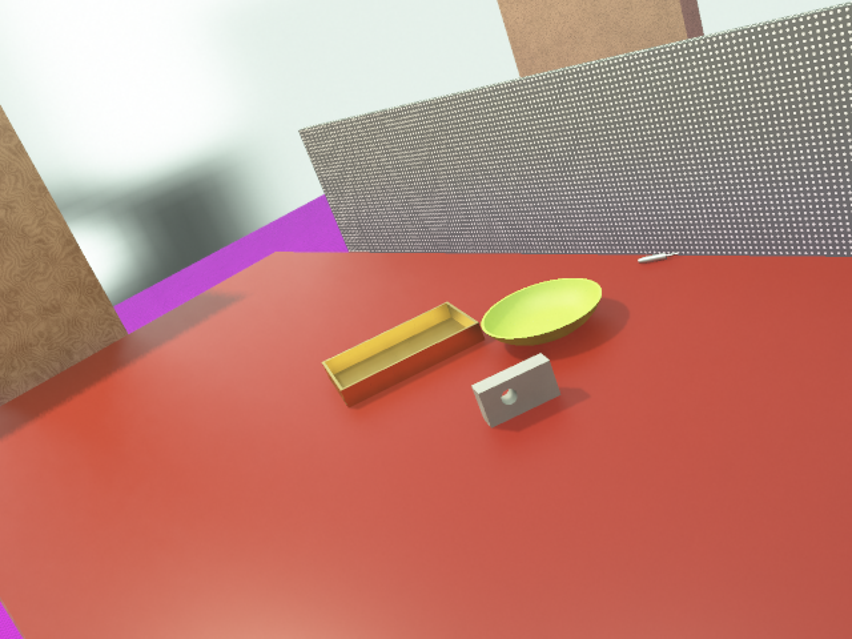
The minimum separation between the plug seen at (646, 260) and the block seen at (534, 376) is 27.0 cm.
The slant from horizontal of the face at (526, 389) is 90°.
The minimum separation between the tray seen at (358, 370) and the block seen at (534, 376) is 16.1 cm.
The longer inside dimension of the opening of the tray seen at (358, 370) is 17.3 cm.
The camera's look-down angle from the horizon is 21°.
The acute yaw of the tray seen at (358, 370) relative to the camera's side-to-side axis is 20°.
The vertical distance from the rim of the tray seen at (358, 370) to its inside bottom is 2.1 cm.
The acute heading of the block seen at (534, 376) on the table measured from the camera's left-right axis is 16°.
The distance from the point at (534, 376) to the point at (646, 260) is 30.0 cm.
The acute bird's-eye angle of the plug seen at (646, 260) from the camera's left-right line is 19°.
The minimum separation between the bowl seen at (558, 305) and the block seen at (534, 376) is 6.2 cm.
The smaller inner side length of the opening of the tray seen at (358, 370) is 9.8 cm.
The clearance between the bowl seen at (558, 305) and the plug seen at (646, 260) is 9.5 cm.
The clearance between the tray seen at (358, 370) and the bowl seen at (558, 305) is 0.9 cm.
